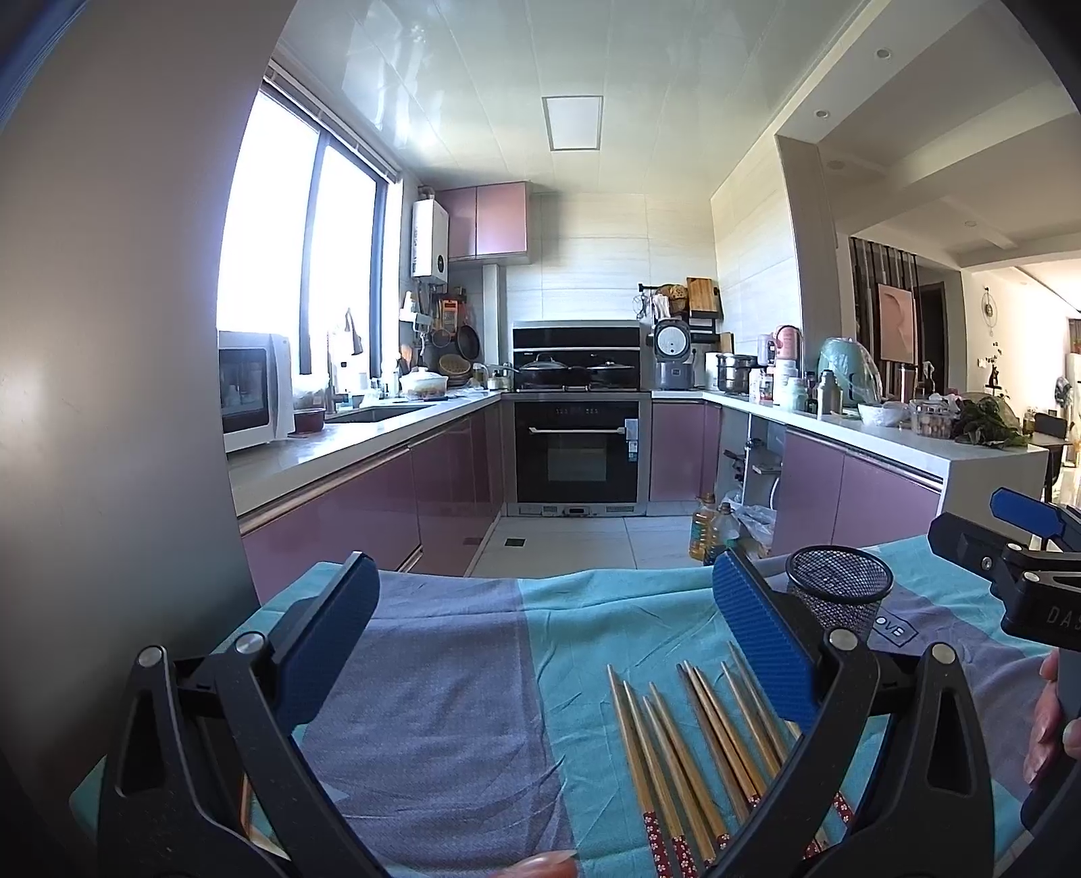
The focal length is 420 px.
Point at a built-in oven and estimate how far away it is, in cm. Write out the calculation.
Location: (580, 452)
Edge pixels: (512, 452), (649, 454)
Apparent size = √((649 - 512)² + (454 - 452)²) = 137 px
Physical size ≈ 84.1 cm
Distance from the camera = focal length × physical size / apparent size = 420 × 84.1 / 137 = 257.8 cm
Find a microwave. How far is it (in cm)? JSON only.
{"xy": [253, 360], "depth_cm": 71.3}
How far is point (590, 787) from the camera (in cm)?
17.6
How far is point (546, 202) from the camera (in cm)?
279.5
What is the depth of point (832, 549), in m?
0.260
